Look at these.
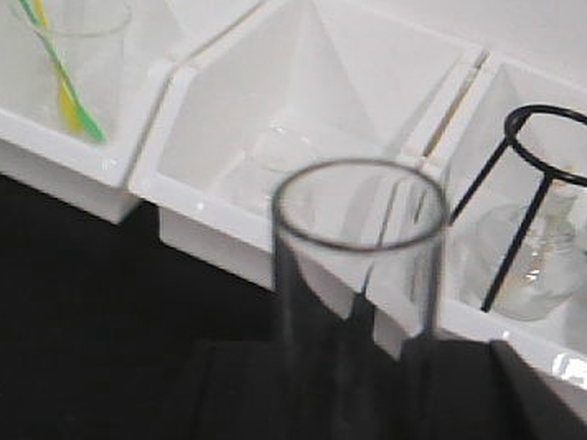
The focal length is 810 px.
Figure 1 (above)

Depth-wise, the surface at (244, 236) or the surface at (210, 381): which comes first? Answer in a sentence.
That would be the surface at (210, 381).
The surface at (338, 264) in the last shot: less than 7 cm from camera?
no
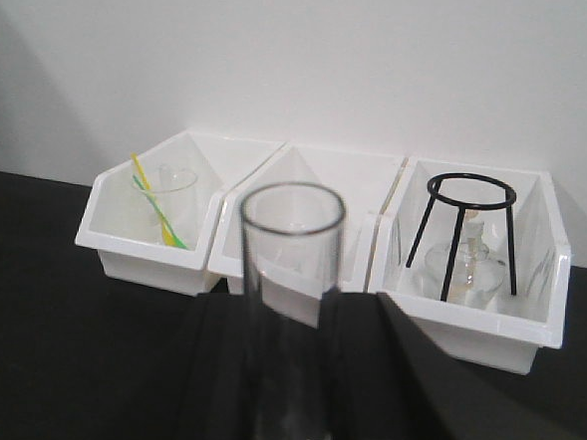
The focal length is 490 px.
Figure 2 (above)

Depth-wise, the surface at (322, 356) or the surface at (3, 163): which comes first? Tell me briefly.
The surface at (322, 356), I think.
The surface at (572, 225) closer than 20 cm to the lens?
no
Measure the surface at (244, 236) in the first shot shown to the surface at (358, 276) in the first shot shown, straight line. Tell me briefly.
Approximately 38.0 cm.
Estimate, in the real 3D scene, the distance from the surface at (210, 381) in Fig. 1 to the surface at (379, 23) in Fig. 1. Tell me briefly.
Around 54.1 cm.
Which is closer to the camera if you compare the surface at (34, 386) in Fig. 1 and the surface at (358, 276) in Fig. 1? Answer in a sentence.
The surface at (358, 276) in Fig. 1 is closer.
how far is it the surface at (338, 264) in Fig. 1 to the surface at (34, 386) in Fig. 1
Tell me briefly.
About 38.3 cm apart.
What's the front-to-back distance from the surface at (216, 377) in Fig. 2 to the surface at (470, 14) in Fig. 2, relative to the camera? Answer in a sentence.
My estimate is 43.5 cm.
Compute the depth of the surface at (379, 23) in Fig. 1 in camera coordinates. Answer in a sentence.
The camera is 61.0 cm from the surface at (379, 23) in Fig. 1.
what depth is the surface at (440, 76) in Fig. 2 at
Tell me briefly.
55.6 cm.
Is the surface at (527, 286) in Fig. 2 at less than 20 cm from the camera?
no
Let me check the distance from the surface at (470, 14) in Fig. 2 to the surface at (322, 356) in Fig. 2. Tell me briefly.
Estimated: 52.1 cm.
